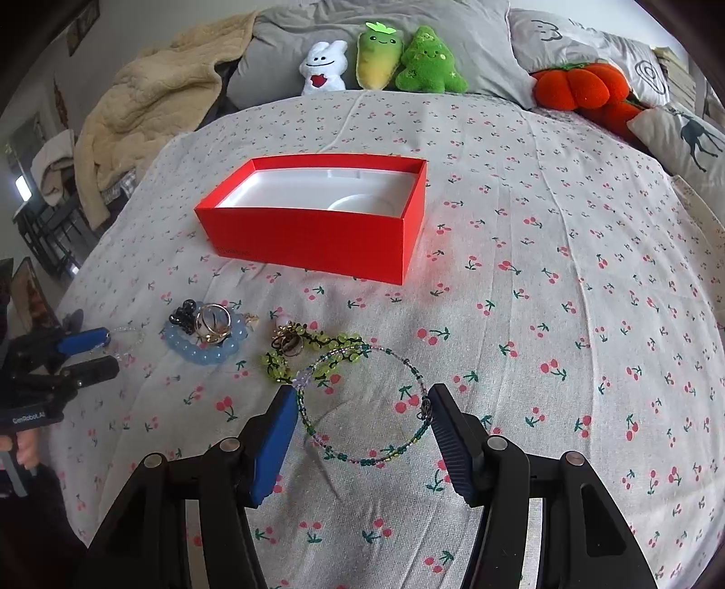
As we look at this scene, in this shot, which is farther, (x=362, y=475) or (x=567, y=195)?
(x=567, y=195)

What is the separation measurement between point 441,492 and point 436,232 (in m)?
0.19

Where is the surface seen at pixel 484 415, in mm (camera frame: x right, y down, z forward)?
(64, 51, 132)

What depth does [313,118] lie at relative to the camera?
384mm

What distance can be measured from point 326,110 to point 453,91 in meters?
0.33

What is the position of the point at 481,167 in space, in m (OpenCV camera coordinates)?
(0.142, -0.182, 0.278)

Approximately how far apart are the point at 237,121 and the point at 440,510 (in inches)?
26.32

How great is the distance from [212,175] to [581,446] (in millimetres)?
525

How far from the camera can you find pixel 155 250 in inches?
10.11

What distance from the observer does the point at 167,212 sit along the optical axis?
31.3 cm

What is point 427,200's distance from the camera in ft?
0.80

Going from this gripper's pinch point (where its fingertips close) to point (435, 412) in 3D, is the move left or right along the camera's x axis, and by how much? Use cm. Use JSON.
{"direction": "right", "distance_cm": 2.7}

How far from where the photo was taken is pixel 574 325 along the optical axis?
0.499 feet

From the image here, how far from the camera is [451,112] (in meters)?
0.33

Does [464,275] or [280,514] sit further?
[464,275]

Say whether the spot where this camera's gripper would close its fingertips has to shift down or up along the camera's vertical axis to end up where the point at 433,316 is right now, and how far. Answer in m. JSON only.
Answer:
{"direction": "up", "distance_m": 0.038}

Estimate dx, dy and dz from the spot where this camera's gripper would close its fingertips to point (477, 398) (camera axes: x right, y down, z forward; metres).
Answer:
(0.060, 0.007, 0.009)

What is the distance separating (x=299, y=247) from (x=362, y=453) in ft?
0.47

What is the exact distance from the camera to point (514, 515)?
45 millimetres

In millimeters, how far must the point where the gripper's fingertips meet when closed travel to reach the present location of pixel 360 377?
26

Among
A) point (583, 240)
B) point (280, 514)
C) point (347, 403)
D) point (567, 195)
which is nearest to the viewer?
point (280, 514)

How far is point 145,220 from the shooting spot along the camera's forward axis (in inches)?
12.65

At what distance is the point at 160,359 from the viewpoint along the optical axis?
173 millimetres

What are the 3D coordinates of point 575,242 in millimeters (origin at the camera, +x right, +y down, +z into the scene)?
(194, -71, 196)

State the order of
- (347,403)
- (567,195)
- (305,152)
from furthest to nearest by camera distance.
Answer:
1. (305,152)
2. (567,195)
3. (347,403)

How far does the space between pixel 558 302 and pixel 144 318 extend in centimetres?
34.5
